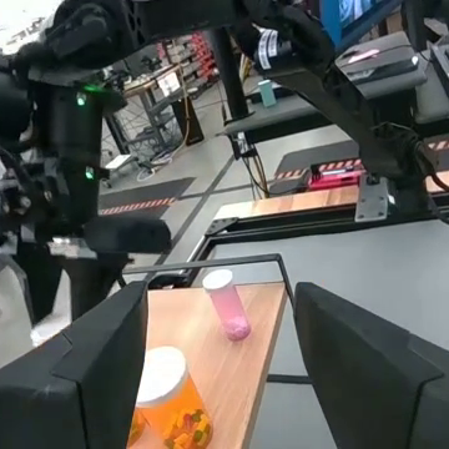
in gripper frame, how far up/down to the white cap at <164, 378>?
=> 125mm down
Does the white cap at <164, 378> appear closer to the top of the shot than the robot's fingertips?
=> Nope
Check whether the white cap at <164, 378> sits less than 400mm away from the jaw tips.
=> Yep
